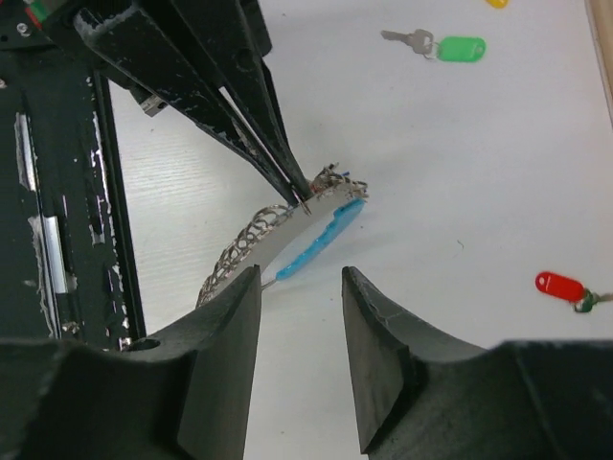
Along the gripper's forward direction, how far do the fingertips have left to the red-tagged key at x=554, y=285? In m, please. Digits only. 0.104
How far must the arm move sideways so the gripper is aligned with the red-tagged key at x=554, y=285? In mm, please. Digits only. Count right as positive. 243
